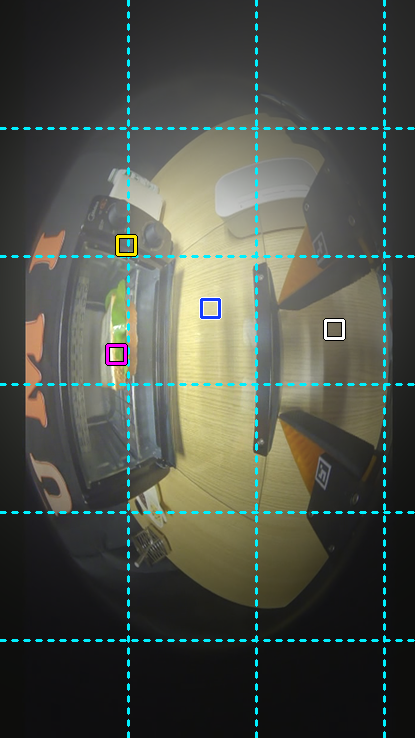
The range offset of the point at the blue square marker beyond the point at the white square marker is nine centimetres.
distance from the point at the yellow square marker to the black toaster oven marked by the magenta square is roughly thirteen centimetres
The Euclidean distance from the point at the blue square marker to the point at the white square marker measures sixteen centimetres.
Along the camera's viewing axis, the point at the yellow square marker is eighteen centimetres out.
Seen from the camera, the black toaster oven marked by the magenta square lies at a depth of nineteen centimetres.
